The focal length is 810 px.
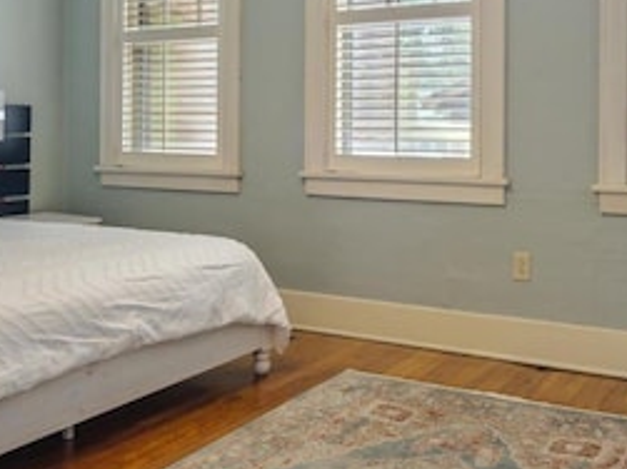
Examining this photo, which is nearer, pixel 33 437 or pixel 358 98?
pixel 33 437

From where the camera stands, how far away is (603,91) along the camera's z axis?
10.5 ft

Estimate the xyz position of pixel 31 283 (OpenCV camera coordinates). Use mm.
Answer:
(-834, 132, 2490)

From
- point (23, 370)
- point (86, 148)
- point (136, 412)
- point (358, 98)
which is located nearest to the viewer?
point (23, 370)

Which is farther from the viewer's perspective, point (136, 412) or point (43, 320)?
point (136, 412)

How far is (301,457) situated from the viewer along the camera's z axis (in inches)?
103

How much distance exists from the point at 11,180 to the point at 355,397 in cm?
259

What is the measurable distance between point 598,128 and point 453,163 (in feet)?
2.18

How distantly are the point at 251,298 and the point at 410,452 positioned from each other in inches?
35.6

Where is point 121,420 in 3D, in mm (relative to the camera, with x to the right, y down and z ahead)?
(-672, 635, 3014)

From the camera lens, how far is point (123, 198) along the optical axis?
4.77m

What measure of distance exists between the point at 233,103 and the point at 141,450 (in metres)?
2.05

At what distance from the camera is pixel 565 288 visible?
3418 mm

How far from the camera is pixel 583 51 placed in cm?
323

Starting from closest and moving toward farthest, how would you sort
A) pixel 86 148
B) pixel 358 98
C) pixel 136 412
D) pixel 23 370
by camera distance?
pixel 23 370 → pixel 136 412 → pixel 358 98 → pixel 86 148

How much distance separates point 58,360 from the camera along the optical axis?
8.16 feet

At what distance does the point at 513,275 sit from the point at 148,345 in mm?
1590

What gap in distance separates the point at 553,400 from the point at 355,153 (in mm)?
1455

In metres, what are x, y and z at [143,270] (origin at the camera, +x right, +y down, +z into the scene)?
(-0.57, 0.11, 2.82)

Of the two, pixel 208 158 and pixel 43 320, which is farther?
pixel 208 158

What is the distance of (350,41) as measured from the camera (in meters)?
3.84

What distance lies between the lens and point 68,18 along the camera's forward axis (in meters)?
4.88

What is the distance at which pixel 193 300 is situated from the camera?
9.69 feet
